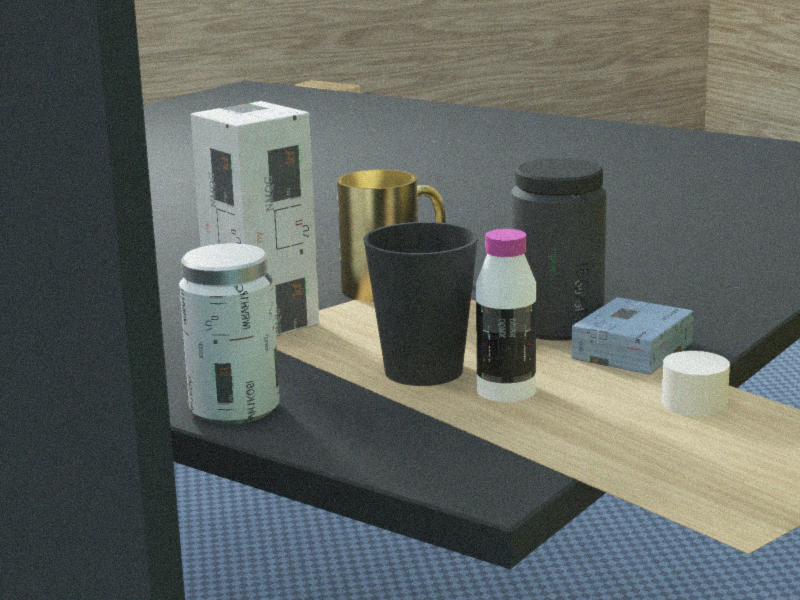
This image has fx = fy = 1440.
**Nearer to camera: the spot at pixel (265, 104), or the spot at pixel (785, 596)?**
The spot at pixel (265, 104)

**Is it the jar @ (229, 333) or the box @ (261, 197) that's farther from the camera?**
The box

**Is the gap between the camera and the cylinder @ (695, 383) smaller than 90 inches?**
Yes

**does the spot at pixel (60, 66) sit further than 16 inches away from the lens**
Yes

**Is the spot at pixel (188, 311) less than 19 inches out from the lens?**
No

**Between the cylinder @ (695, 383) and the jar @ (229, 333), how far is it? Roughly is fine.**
13 inches

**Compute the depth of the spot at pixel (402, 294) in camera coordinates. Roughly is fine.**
43 inches

